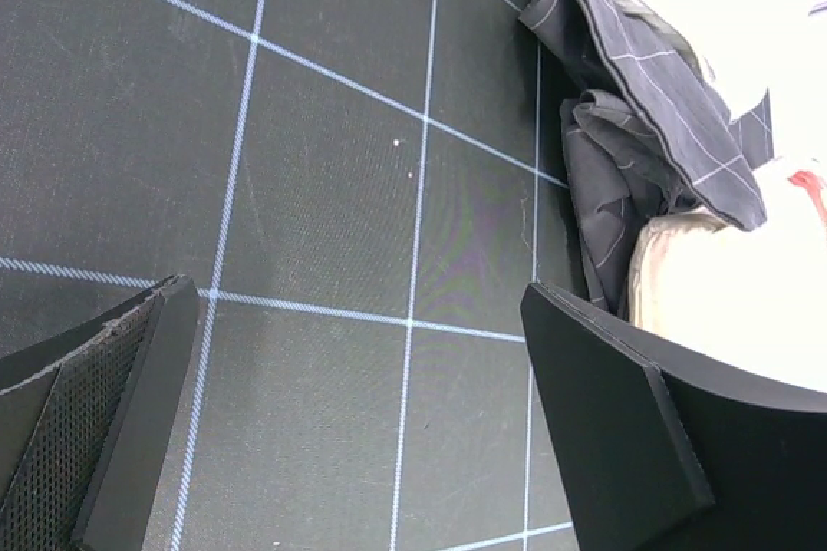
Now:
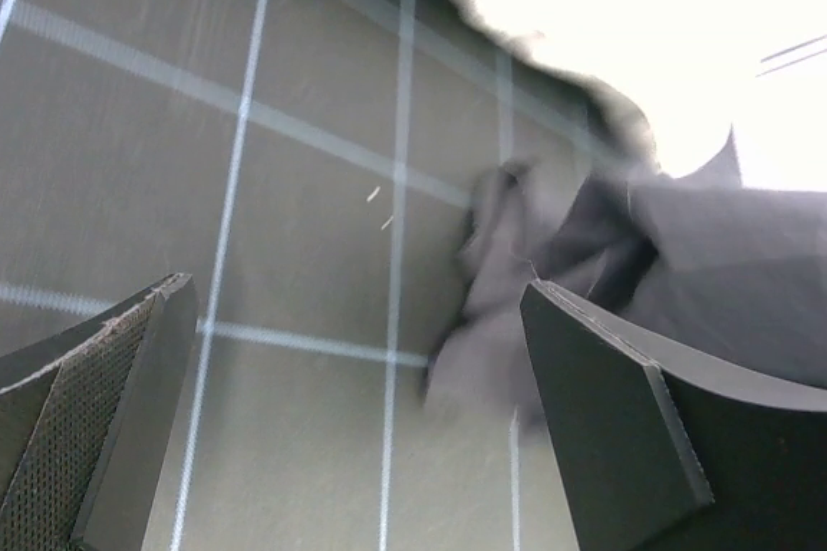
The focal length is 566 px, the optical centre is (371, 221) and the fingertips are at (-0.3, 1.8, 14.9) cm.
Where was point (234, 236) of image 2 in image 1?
[242, 192]
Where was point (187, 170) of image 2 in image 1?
[188, 115]
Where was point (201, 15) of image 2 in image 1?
out of view
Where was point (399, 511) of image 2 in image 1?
[413, 483]
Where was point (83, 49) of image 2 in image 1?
out of view
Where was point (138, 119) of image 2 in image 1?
[130, 54]
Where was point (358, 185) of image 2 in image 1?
[381, 130]
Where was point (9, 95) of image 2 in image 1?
out of view
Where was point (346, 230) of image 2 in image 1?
[367, 181]
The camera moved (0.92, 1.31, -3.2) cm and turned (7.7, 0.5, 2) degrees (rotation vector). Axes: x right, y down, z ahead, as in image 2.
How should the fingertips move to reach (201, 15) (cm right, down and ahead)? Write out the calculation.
In image 1: out of view, so can't triangulate
Depth ≈ 27.9 cm
Right of the camera ≈ -8.5 cm
Down from the camera ≈ -10.3 cm
From the fingertips = (right, down, depth) − fingertips = (-8.5, -10.3, 27.9) − (-0.3, 1.8, 14.9) = (-8.2, -12.1, 13.0) cm
Between the fingers? no
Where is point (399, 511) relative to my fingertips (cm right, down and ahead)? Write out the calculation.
In image 1: (413, 483)
Lens distortion: small
With the camera's turn undone = (413, 483) rotated by (-7.7, -0.5, -2) degrees = (422, 580)
Shift in y = 580 − 511 = 69 px
Pixels from centre = 580 − 221 = 359 px
Depth = (focal length × move down − pixels from centre × move ahead) ÷ shift = (566 × 1.31 − 359 × (-3.2)) ÷ 69 = (741.46 − (-1148.8)) ÷ 69 = 1890.26 ÷ 69 = 27.4 cm
Right of the camera ≈ 1.4 cm
Down from the camera ≈ 14.2 cm
From the fingertips = (right, down, depth) − fingertips = (1.4, 14.2, 27.4) − (-0.3, 1.8, 14.9) = (1.7, 12.4, 12.5) cm
Between the fingers? no
